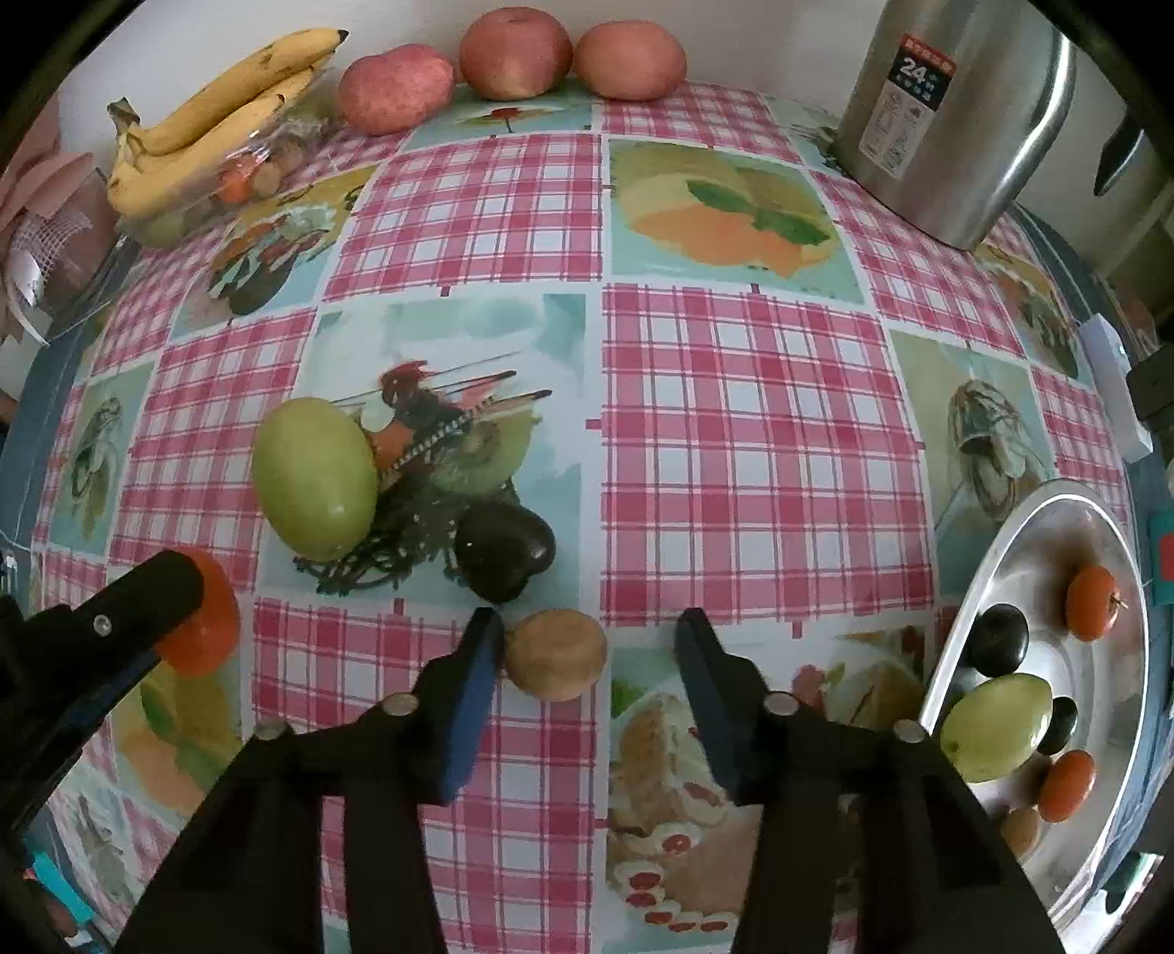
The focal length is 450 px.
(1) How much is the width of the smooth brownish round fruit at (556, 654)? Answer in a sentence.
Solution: The width across the smooth brownish round fruit at (556, 654) works out to 25 mm.
